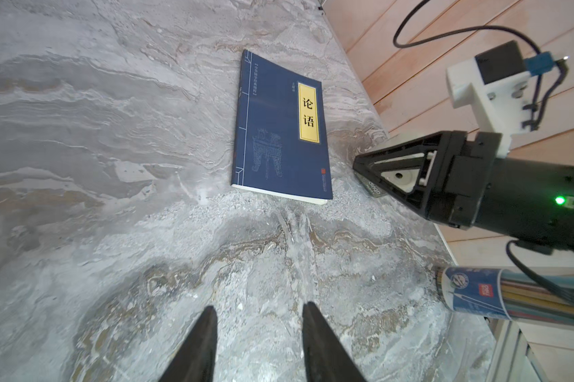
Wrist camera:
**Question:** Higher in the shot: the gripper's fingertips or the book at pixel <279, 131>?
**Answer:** The book at pixel <279, 131>

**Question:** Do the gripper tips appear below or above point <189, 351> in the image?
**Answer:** Above

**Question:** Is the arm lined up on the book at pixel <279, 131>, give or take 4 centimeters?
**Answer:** Yes

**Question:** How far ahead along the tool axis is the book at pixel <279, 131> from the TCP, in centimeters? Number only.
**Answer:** 22.5

